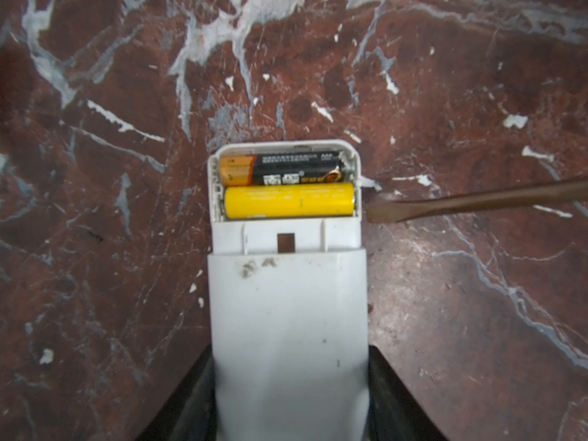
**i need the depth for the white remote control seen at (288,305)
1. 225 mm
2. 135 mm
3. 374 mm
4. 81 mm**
4

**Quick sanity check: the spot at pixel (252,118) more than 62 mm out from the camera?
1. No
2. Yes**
2

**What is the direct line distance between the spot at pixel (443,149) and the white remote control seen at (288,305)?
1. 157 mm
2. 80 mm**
2

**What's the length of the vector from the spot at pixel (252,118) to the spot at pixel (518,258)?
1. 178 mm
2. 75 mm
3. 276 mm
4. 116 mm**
4

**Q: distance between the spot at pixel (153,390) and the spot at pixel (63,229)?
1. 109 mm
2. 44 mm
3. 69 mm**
3

